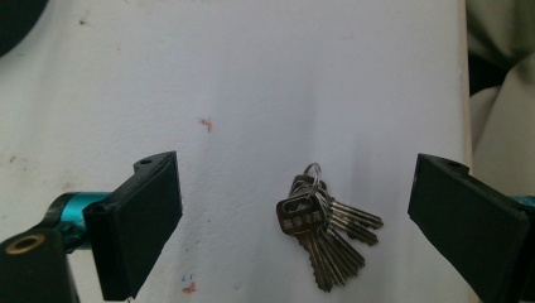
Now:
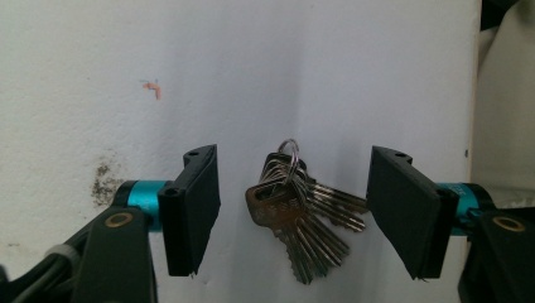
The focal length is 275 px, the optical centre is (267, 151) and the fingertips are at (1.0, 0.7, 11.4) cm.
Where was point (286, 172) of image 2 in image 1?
[310, 189]
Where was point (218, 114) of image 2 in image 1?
[256, 144]
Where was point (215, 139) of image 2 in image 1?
[252, 164]
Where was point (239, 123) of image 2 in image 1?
[272, 151]
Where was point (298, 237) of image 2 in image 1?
[319, 247]
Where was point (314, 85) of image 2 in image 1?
[333, 123]
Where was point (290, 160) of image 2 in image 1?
[313, 180]
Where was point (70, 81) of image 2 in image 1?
[143, 118]
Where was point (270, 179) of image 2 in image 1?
[297, 195]
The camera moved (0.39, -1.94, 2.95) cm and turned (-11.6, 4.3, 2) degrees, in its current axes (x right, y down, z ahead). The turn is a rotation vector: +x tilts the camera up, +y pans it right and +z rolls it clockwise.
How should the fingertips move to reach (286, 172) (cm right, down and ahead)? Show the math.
Match in image 1: (310, 189)
Lens distortion: small
With the camera's turn undone = (310, 189) rotated by (11.6, -4.3, -2) degrees = (289, 132)
Parallax in y = 132 - 172 = -40 px
Pixels from centre = 132 - 151 = -19 px
Depth = (focal length × move down - pixels from centre × move ahead) / parallax = (275 × (-1.94) - (-19) × 2.95) / (-40) = (-533.5 - (-56.05)) / (-40) = -477.45 / (-40) = 11.9 cm
Right of the camera = (x - centre x) × depth / focal length = (286 - 267) × 11.9 / 275 = 0.8 cm
Down from the camera = (y - centre y) × depth / focal length = (172 - 151) × 11.9 / 275 = 0.9 cm
From the fingertips = (right, down, depth) - fingertips = (0.8, 0.9, 11.9) - (1.0, 0.7, 11.4) = (-0.2, 0.2, 0.5) cm
If I closed now, would that point be between the fingertips? yes
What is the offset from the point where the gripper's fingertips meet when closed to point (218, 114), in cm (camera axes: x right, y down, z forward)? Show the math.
Match in image 1: (256, 144)
Lens distortion: small
With the camera's turn undone = (256, 144) rotated by (11.6, -4.3, -2) degrees = (233, 88)
Parallax in y = 88 - 114 = -26 px
Pixels from centre = 88 - 151 = -63 px
Depth = (focal length × move down - pixels from centre × move ahead) / parallax = (275 × (-1.94) - (-63) × 2.95) / (-26) = (-533.5 - (-185.85)) / (-26) = -347.65 / (-26) = 13.4 cm
Right of the camera = (x - centre x) × depth / focal length = (218 - 267) × 13.4 / 275 = -2.4 cm
Down from the camera = (y - centre y) × depth / focal length = (114 - 151) × 13.4 / 275 = -1.8 cm
From the fingertips = (right, down, depth) - fingertips = (-2.4, -1.8, 13.4) - (1.0, 0.7, 11.4) = (-3.4, -2.5, 2.0) cm
If I closed now, would that point be between the fingertips? no
